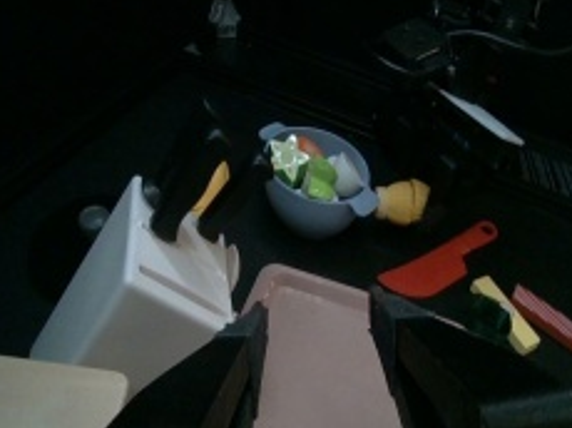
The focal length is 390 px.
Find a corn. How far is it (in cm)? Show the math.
Position in the image: (406, 195)
Endpoints: (379, 202), (426, 202)
Span in pixels = 426 − 379 = 47 px
Physical span ≈ 5.5 cm
Depth = focal length × physical span ÷ span in pixels = 390 × 5.5 ÷ 47 = 45.6 cm
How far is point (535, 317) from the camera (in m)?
0.451
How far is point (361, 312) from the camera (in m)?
0.422
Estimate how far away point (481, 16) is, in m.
0.388
